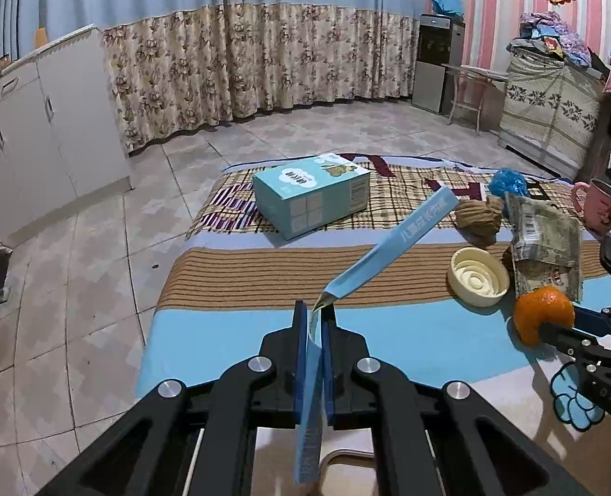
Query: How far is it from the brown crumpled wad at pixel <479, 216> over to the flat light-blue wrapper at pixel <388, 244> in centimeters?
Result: 22.7
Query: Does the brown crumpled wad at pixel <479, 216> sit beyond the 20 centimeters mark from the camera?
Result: yes
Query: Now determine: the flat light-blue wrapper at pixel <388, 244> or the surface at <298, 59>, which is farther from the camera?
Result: surface at <298, 59>
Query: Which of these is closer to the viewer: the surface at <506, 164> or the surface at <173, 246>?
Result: surface at <173, 246>
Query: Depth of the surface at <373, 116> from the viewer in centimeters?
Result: 218.6
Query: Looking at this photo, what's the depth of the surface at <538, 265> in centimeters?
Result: 20.4
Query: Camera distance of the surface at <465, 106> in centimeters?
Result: 198.3
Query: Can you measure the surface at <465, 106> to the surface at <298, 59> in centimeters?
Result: 147.4
